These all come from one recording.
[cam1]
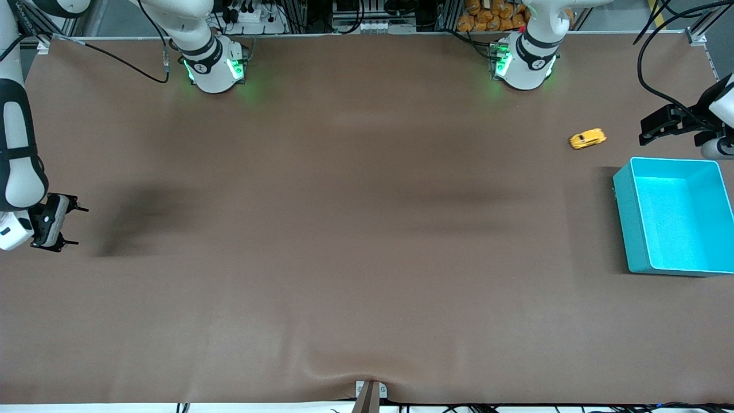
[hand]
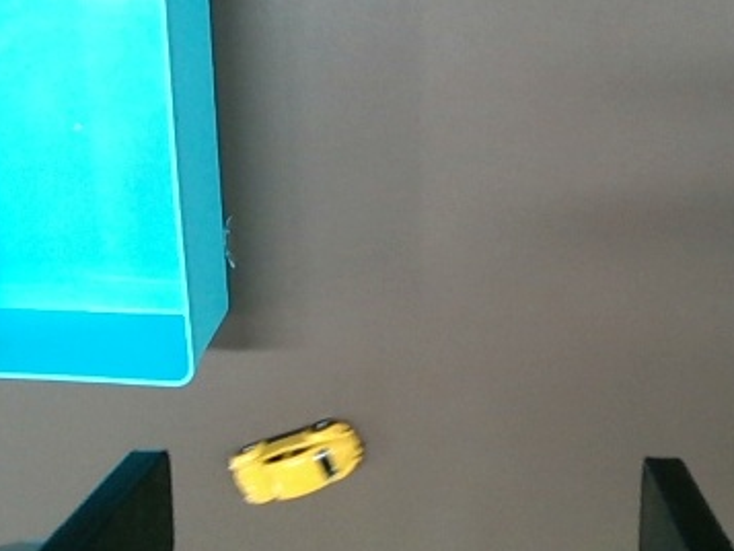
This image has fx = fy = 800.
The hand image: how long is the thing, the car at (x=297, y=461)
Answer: 11.1 cm
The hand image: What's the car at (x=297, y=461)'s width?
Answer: 5.4 cm
